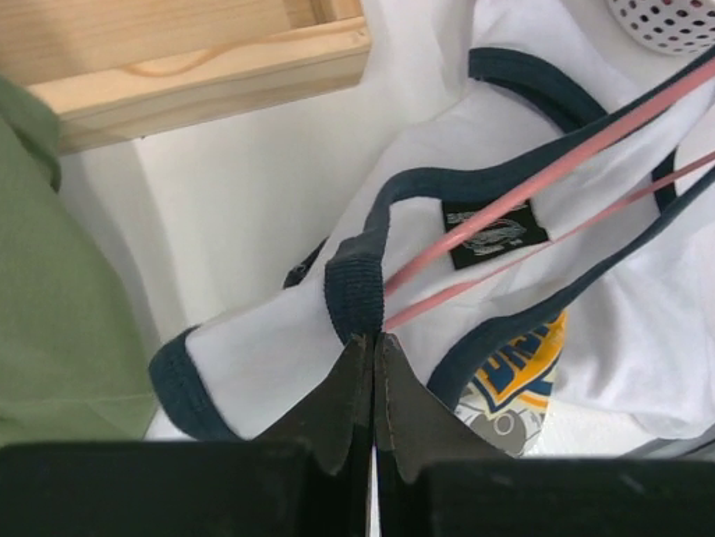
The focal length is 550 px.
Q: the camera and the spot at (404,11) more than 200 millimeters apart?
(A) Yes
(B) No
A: (A) Yes
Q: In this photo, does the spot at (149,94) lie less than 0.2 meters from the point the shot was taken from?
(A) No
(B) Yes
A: (A) No
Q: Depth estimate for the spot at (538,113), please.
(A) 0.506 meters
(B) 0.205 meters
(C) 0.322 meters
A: (C) 0.322 meters
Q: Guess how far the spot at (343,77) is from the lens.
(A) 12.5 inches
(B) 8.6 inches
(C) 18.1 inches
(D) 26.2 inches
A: (A) 12.5 inches
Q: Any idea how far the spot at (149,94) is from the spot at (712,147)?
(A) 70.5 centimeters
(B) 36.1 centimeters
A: (B) 36.1 centimeters
